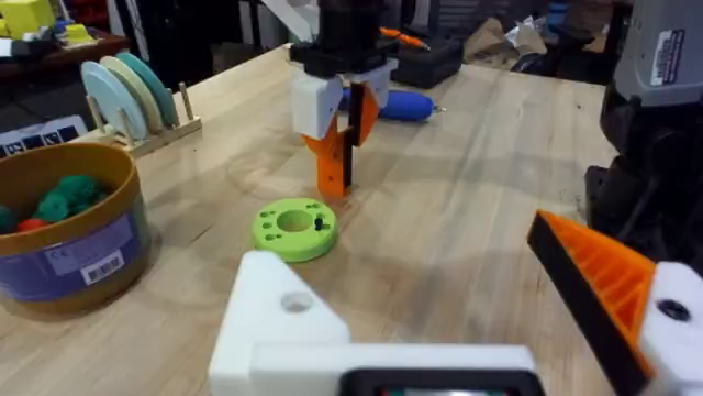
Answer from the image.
the spot at (648, 276) depth from viewpoint - 15 centimeters
the spot at (617, 281) to the spot at (385, 294) dist - 22 centimeters
the spot at (684, 338) or the spot at (152, 320) in front - The spot at (684, 338)
estimated depth of the spot at (385, 294) - 37 centimeters
nearer to lens (the spot at (617, 281) / the spot at (31, 197)) - The spot at (617, 281)
camera depth of the spot at (637, 279) - 16 centimeters
